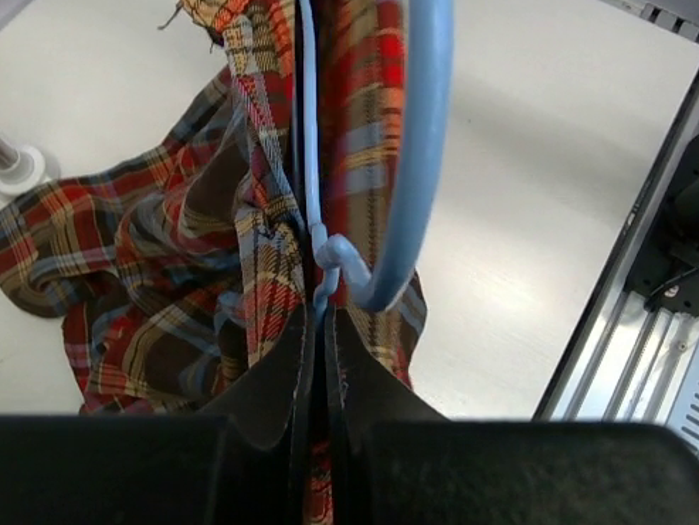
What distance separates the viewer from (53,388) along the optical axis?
0.49 m

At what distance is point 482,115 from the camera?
60.2 cm

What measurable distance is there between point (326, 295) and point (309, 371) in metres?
0.04

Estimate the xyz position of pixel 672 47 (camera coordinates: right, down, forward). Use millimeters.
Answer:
(378, -251, 646)

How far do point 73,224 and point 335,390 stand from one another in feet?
1.60

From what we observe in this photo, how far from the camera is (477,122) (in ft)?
1.96

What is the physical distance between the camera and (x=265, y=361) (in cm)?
10.2

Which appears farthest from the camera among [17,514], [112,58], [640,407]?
[112,58]

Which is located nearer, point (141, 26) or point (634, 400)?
point (634, 400)

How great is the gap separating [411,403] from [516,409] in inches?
17.75

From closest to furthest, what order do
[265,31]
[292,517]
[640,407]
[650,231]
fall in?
[292,517] < [265,31] < [640,407] < [650,231]

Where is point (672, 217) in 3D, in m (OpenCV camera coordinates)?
(0.314, -0.043, 0.543)

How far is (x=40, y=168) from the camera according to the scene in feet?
1.73

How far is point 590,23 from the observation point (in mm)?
653

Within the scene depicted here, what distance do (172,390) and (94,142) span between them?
1.015 feet

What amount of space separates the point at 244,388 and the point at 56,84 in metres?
0.63

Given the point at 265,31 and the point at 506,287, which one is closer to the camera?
the point at 265,31

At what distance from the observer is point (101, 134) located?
577 millimetres

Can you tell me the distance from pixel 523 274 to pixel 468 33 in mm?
297

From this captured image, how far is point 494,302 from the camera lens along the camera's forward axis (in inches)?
20.91

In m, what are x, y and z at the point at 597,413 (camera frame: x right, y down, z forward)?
(0.220, 0.134, 0.499)

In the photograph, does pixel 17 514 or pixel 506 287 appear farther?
pixel 506 287

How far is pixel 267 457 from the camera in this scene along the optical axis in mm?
44
